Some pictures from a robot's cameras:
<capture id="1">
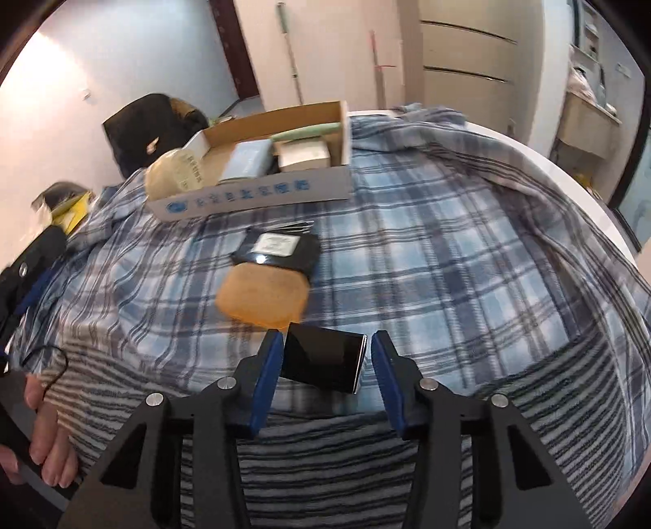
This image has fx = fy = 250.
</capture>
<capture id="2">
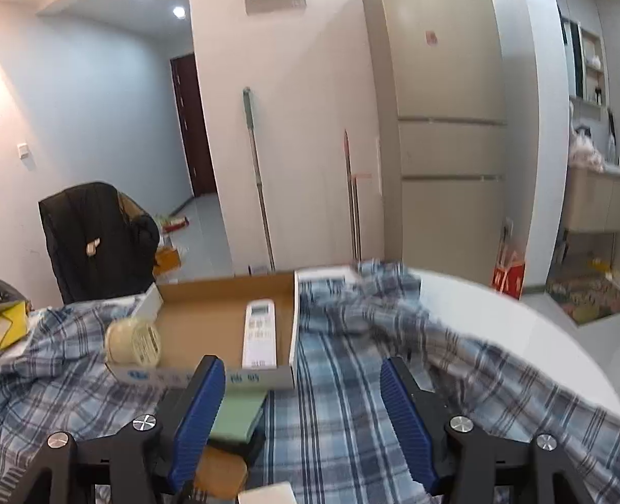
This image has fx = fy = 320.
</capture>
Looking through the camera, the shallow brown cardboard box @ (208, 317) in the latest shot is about 441 mm away.
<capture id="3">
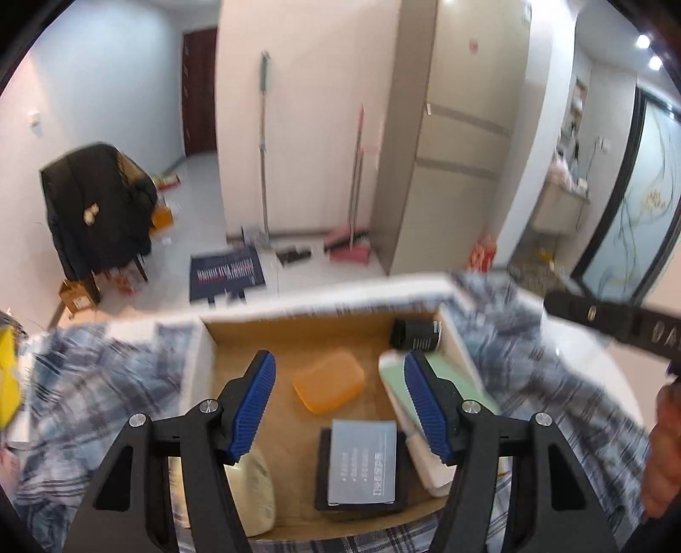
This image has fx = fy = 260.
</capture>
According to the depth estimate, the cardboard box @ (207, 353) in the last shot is 209 mm from the camera.
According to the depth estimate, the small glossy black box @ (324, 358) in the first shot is 112 mm from the camera.
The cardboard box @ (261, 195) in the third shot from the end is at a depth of 227 mm.
